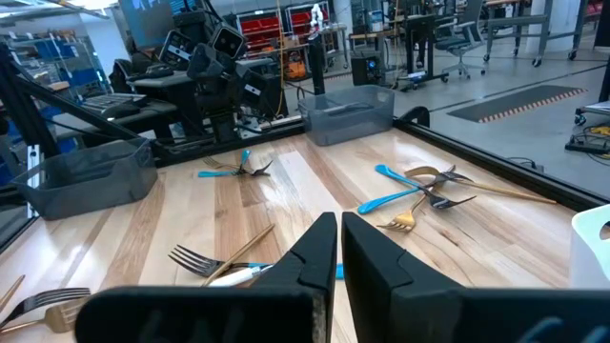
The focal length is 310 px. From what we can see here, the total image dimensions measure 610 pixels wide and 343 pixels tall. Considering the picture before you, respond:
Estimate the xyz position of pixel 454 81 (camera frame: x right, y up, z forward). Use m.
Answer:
(2.040, 1.305, 4.397)

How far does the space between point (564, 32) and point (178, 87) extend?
477.5 cm

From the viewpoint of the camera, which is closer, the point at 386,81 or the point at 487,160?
the point at 487,160

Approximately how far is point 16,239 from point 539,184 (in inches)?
30.03

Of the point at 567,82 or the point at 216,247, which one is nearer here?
the point at 216,247

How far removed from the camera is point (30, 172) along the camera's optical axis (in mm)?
552

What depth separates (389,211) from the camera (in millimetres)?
403

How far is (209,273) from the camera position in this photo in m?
0.342

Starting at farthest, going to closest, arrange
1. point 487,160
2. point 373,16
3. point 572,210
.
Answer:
1. point 373,16
2. point 487,160
3. point 572,210

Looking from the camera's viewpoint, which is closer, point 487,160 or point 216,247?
point 216,247

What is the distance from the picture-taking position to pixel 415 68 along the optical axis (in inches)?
176.02

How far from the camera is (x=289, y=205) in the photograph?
1.488ft

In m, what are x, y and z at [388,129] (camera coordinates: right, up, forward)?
(0.172, 0.097, 0.687)

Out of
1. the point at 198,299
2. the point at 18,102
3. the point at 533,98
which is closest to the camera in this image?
the point at 198,299

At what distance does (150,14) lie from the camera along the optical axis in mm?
1301

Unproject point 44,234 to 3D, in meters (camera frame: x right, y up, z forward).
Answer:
(-0.419, -0.097, 0.483)

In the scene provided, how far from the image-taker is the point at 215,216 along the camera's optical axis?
45.6cm

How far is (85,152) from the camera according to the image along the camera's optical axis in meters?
0.629

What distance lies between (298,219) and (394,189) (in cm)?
14.6

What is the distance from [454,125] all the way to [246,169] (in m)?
2.885

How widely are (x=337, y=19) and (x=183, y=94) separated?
152.18 inches

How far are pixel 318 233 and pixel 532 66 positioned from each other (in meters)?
5.391

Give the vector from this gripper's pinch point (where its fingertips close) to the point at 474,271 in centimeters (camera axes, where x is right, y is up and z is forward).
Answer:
(14.4, -7.4, 18.2)

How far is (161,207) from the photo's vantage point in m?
0.509

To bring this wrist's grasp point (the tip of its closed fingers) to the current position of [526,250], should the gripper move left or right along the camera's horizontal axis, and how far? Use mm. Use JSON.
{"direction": "right", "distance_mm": 203}

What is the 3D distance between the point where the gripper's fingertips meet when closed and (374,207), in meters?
0.308

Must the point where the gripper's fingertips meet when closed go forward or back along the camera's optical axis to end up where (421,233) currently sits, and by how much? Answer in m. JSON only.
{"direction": "forward", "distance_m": 0.242}
